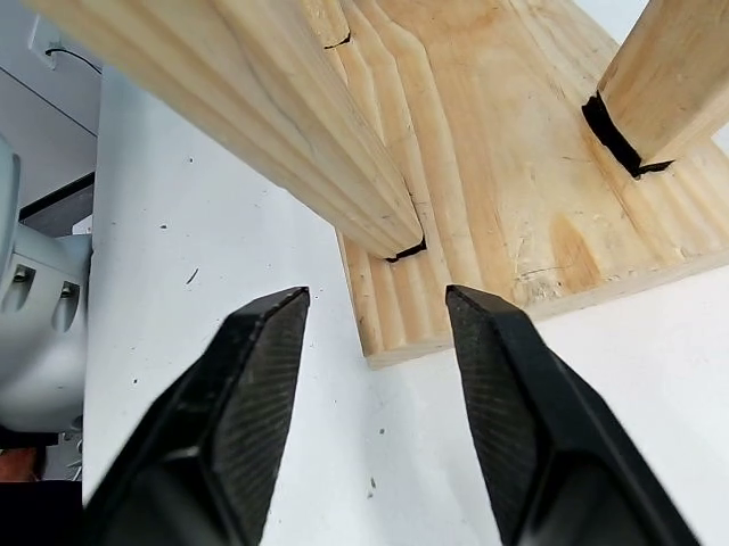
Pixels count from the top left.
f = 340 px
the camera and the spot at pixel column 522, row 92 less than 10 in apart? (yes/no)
Yes
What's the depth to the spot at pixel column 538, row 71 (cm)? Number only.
15.9
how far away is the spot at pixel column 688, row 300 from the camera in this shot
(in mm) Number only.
121
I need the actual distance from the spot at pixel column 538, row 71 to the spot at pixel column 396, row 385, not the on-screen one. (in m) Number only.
0.154
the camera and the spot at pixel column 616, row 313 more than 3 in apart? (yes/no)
Yes
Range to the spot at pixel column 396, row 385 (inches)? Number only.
5.3
